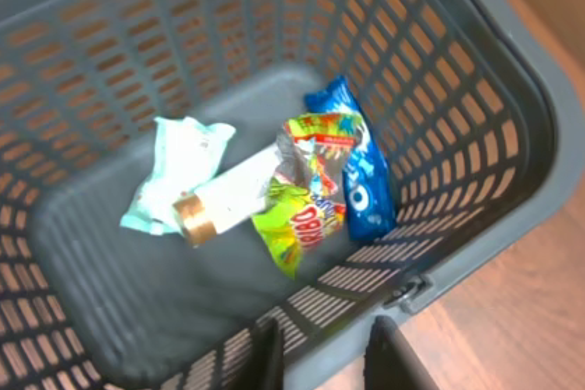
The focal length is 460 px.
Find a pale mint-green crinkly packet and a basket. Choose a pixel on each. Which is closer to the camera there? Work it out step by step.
Pale mint-green crinkly packet: at (191, 143), depth ~ 46.7 cm
Basket: at (57, 320), depth ~ 41.0 cm
Depths: 41.0 < 46.7
Answer: basket
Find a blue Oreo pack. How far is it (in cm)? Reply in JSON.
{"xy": [367, 192], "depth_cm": 47.7}
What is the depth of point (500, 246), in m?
0.256
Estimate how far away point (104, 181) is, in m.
0.478
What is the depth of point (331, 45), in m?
0.475
